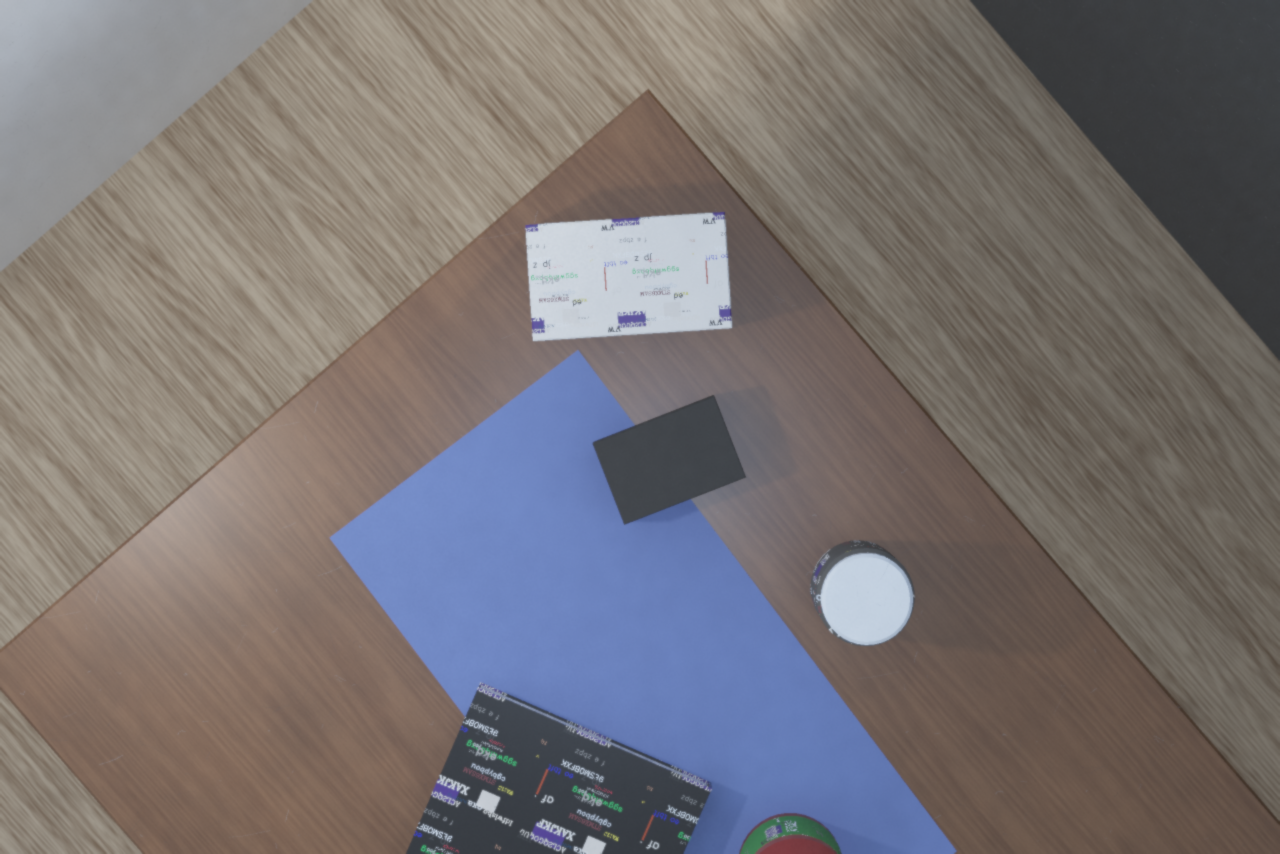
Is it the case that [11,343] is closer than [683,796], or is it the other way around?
[683,796]

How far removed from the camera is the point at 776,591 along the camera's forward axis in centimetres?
228.2

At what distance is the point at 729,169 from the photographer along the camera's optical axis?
3.09 meters

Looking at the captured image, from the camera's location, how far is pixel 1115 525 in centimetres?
309.9

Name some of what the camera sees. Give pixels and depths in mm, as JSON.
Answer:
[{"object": "box", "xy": [628, 276], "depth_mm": 2203}]

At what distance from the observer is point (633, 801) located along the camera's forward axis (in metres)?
2.25

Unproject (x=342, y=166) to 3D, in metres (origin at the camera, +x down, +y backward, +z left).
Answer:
(-0.227, -3.094, 0.259)

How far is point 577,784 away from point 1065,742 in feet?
1.04

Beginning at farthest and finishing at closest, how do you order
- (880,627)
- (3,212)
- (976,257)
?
(976,257)
(3,212)
(880,627)

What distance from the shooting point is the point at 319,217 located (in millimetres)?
3095

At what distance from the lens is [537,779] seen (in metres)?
2.25

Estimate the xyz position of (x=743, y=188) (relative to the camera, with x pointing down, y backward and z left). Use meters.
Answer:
(-0.208, -3.093, -0.090)

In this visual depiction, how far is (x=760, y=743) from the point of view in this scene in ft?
7.49

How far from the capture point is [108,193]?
10.156ft

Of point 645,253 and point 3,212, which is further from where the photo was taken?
point 3,212

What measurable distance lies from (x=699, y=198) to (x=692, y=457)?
17.0 cm

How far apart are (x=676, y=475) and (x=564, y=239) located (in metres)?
0.17

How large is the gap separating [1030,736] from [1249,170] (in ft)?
1.61
